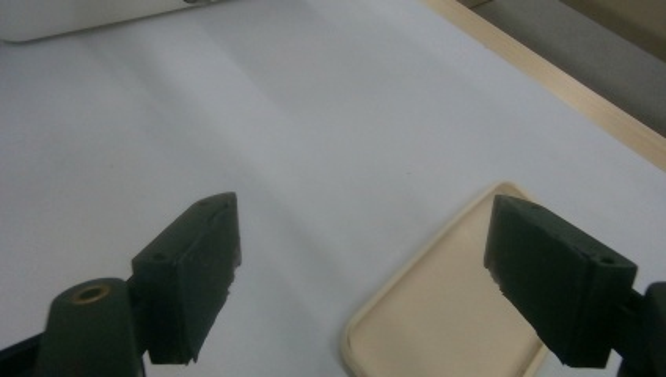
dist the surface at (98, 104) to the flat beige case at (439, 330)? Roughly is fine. About 257 mm.
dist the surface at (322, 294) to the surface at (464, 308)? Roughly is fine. About 80 mm.
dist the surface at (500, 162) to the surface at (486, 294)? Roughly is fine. About 111 mm.
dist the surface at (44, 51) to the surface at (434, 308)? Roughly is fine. About 318 mm.
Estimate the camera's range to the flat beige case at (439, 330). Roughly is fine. About 182 mm.
